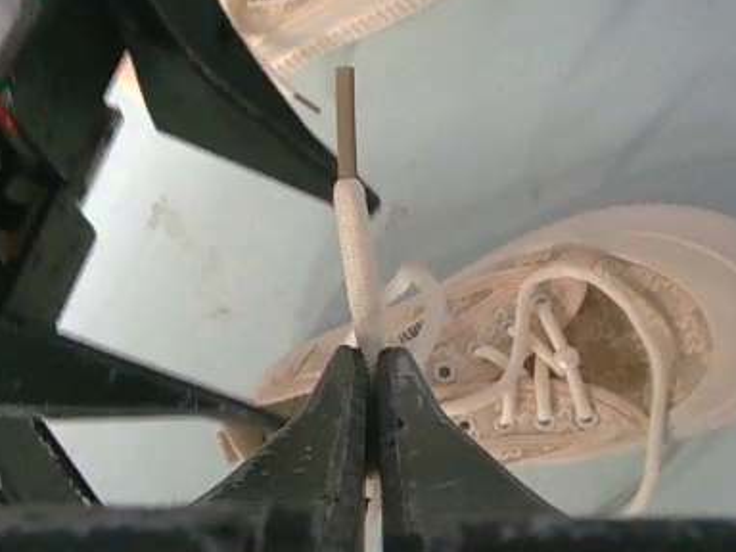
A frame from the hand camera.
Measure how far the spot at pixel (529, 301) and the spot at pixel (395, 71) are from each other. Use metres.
Roughly 0.147 metres

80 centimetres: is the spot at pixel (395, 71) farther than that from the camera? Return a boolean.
False

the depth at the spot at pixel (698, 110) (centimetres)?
Roughly 34.2 centimetres

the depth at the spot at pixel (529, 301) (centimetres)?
Roughly 32.3 centimetres

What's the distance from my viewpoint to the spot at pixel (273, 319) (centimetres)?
Roughly 44.7 centimetres

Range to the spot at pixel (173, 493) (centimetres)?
Roughly 48.5 centimetres

